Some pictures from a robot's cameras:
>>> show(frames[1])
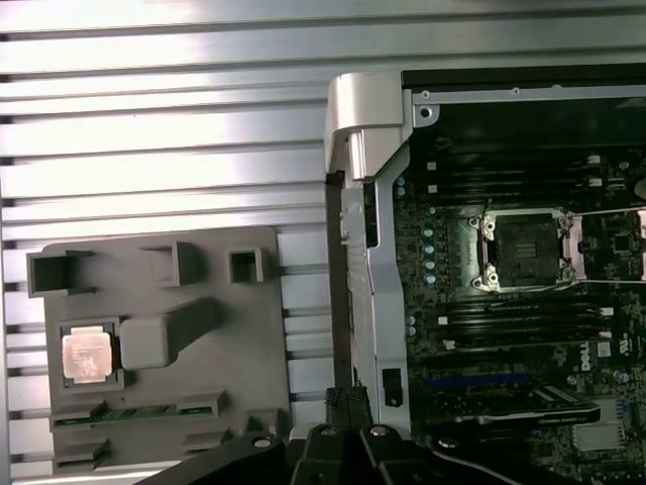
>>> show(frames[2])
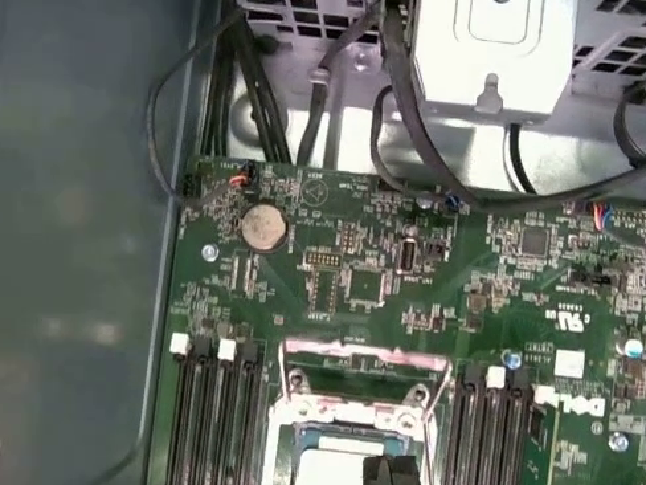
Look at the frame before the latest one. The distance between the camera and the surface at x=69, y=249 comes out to 37.0 cm.
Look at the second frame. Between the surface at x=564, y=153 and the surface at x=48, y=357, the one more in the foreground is the surface at x=48, y=357.
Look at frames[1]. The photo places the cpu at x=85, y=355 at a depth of 35.2 cm.
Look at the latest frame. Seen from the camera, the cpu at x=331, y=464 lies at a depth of 22.7 cm.
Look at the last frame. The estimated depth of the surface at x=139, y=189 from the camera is 21.1 cm.
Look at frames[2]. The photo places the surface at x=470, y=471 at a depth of 22.8 cm.
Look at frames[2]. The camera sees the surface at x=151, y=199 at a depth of 22.2 cm.
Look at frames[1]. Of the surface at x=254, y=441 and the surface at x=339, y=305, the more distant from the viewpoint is the surface at x=339, y=305.
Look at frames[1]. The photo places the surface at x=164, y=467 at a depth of 36.5 cm.
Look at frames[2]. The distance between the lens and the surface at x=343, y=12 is 22.6 cm.
